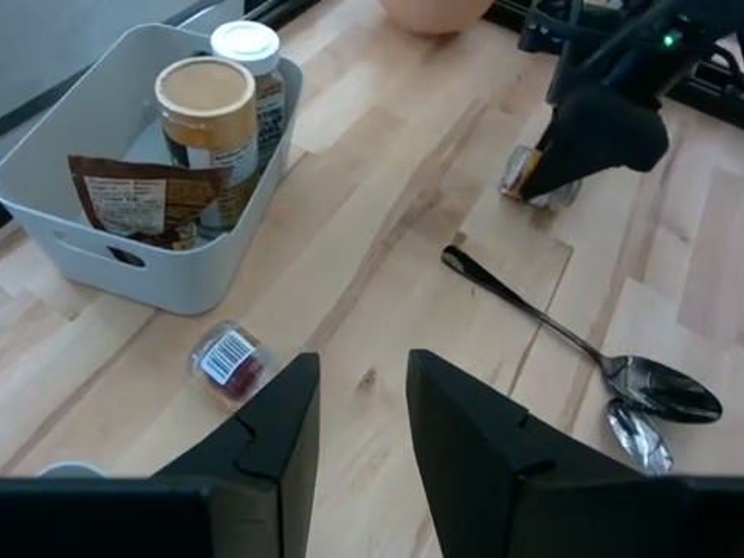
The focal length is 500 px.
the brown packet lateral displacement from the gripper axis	0.107 meters left.
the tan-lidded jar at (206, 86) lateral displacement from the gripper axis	0.076 meters left.
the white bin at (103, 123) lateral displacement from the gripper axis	0.169 meters left.
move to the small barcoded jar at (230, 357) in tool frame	0.060 meters left, 0.079 meters down, 0.152 meters forward.
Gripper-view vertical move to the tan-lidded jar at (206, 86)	Up.
